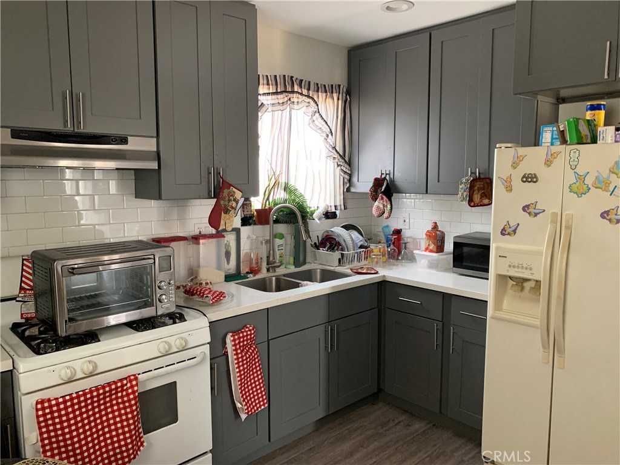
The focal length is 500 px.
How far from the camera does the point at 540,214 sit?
2146 mm

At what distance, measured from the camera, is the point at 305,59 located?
3.45 meters

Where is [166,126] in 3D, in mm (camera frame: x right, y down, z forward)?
(-705, -523, 2443)

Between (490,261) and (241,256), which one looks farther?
(241,256)

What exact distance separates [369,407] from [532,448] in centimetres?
119

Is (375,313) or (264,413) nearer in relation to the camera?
(264,413)

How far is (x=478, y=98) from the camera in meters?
2.98

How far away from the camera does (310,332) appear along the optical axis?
9.11 feet

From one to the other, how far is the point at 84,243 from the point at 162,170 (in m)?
0.54

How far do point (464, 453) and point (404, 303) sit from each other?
2.91 feet

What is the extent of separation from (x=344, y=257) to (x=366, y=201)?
777 millimetres

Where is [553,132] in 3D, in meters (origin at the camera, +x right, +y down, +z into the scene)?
(1.11, -0.46, 2.27)

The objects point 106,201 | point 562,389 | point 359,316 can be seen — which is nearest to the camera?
point 562,389

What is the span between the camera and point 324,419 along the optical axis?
3.04 metres

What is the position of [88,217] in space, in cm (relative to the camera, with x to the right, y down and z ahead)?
(-112, -8, 250)

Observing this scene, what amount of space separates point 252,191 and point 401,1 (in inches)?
52.5

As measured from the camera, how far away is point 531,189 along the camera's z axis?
7.14ft

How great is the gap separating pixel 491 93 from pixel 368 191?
1.09 meters

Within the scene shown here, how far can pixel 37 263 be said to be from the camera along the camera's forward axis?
2.05m

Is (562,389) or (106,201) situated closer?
(562,389)

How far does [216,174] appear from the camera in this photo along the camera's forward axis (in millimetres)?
2676

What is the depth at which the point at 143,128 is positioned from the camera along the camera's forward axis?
2.36m

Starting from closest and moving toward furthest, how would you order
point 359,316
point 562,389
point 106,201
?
point 562,389 < point 106,201 < point 359,316
